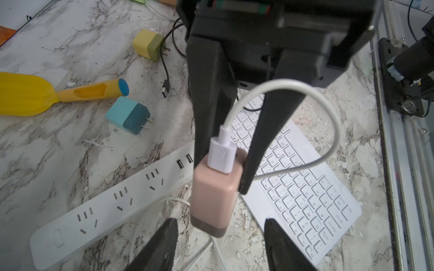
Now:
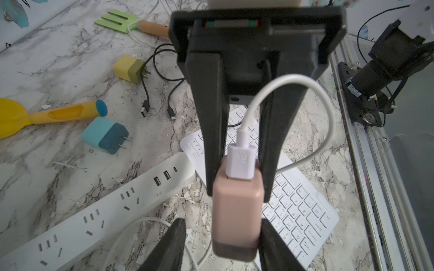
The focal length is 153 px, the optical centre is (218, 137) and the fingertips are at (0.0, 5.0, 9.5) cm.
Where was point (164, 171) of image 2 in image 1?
[187, 154]
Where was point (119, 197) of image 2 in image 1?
[145, 177]
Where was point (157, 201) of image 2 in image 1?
[180, 183]
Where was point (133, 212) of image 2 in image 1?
[158, 192]
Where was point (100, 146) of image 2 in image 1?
[124, 126]
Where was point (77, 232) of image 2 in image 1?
[109, 207]
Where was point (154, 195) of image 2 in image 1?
[177, 177]
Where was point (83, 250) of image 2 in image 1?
[115, 223]
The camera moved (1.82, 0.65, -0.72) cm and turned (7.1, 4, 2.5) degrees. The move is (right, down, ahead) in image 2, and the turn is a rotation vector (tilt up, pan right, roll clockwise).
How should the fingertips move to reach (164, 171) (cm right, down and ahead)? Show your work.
In image 1: (187, 154)
Lens distortion: small
Corrected for the turn = (187, 154) rotated by (-7.1, -4, -2.5) degrees = (176, 176)
Parallax in x = 176 - 164 = 12 px
Pixels from centre = 176 - 218 = -42 px
Depth = (focal length * move right - pixels from centre * move ahead) / parallax = (153 * 1.82 - (-42) * (-0.72)) / 12 = (278.46 - 30.24) / 12 = 248.22 / 12 = 20.7 cm
Right of the camera: about -7.3 cm
Down from the camera: about 4.2 cm
Offset = (right, down, depth) - fingertips = (-7.3, 4.2, 20.7) - (0.0, 5.0, 9.5) = (-7.3, -0.8, 11.2) cm
If I closed now, would that point be between the fingertips? no
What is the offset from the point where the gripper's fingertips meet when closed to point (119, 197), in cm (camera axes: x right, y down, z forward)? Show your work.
In image 1: (145, 177)
Lens distortion: small
Corrected for the turn = (145, 177) rotated by (-7.1, -4, -2.5) degrees = (130, 204)
Parallax in x = 130 - 119 = 11 px
Pixels from centre = 130 - 218 = -88 px
Depth = (focal length * move right - pixels from centre * move ahead) / parallax = (153 * 1.82 - (-88) * (-0.72)) / 11 = (278.46 - 63.36) / 11 = 215.1 / 11 = 19.6 cm
Right of the camera: about -12.9 cm
Down from the camera: about 7.1 cm
Offset = (right, down, depth) - fingertips = (-12.9, 7.1, 19.6) - (0.0, 5.0, 9.5) = (-12.9, 2.1, 10.1) cm
If I closed now, would that point be between the fingertips? no
